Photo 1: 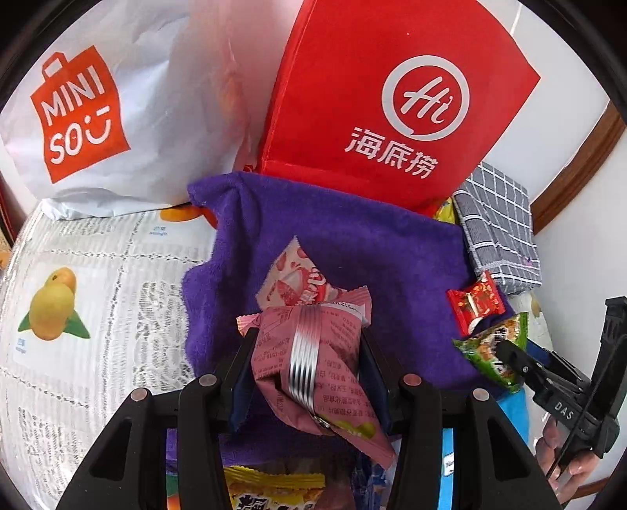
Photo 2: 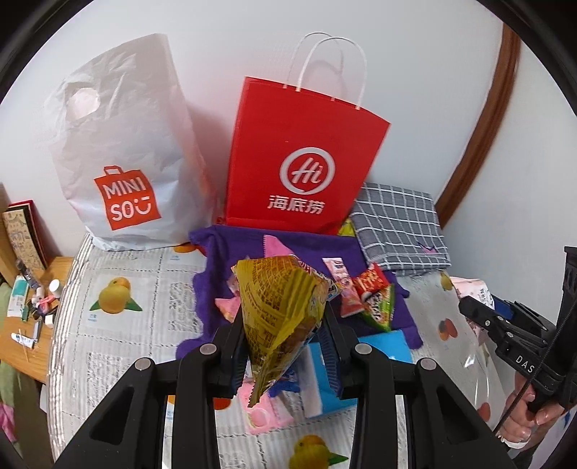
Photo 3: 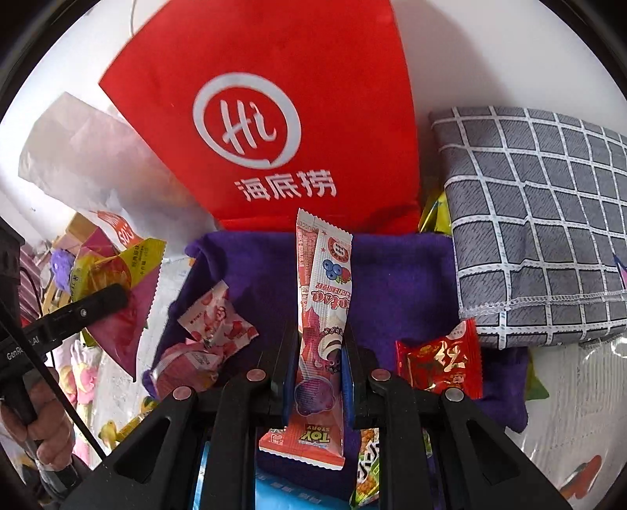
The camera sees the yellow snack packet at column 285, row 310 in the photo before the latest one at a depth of 0.077 meters.
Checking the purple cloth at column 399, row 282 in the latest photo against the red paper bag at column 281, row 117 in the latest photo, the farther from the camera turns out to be the purple cloth.
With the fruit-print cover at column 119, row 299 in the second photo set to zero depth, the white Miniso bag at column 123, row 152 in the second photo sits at -0.065 meters.
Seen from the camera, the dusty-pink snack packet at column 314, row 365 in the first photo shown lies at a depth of 0.080 meters.
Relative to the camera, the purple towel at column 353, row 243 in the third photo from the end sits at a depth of 0.232 meters.
